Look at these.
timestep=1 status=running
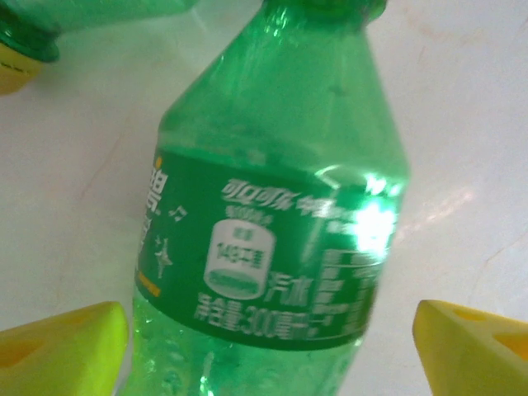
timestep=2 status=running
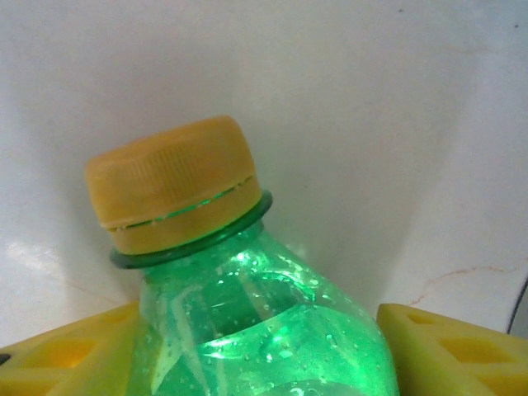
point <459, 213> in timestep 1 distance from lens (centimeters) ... 12.1
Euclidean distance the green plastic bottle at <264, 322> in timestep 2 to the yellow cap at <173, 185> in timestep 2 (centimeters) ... 3.5
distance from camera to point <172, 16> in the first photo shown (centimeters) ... 10.5
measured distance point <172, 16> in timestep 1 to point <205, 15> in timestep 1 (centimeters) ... 1.1
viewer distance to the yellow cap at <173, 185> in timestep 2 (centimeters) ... 6.8
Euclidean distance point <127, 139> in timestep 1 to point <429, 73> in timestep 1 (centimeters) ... 10.7
